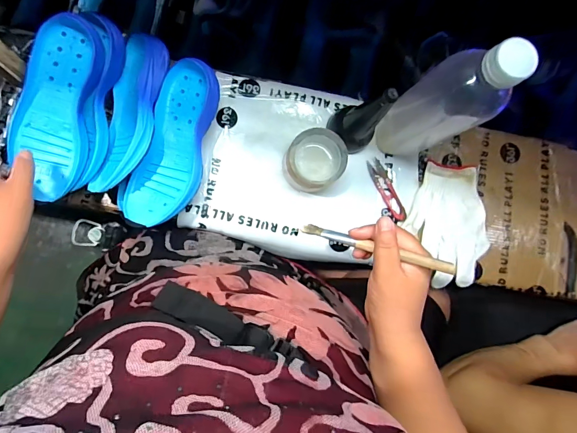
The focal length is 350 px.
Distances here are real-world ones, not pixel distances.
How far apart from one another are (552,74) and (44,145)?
0.830 meters

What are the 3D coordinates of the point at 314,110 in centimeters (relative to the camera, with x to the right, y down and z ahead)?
(3.8, -16.4, 55.0)

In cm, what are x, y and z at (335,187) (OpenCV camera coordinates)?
(7.0, -4.5, 55.2)

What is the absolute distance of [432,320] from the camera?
0.664 metres

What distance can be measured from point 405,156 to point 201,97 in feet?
1.065

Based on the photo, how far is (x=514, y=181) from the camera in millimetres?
607

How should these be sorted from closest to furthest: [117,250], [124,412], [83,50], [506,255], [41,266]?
1. [124,412]
2. [83,50]
3. [117,250]
4. [506,255]
5. [41,266]

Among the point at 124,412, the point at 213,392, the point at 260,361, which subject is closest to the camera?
the point at 124,412

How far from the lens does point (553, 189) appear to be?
2.034ft

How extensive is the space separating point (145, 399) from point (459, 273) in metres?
0.520

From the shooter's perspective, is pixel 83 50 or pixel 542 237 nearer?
pixel 83 50

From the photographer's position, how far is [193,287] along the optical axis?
351mm

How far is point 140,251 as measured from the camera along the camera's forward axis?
491mm

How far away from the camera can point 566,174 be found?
2.051ft

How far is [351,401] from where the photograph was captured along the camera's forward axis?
10.69 inches

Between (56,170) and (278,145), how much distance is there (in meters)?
0.308

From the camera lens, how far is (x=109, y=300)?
37.1cm

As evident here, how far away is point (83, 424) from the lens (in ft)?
0.565

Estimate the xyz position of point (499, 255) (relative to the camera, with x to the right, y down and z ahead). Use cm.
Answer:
(33.2, 6.1, 59.5)

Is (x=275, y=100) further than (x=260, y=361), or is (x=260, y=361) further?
(x=275, y=100)

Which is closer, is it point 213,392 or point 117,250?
point 213,392

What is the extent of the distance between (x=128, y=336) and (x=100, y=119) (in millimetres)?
341

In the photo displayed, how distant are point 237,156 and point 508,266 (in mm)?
462
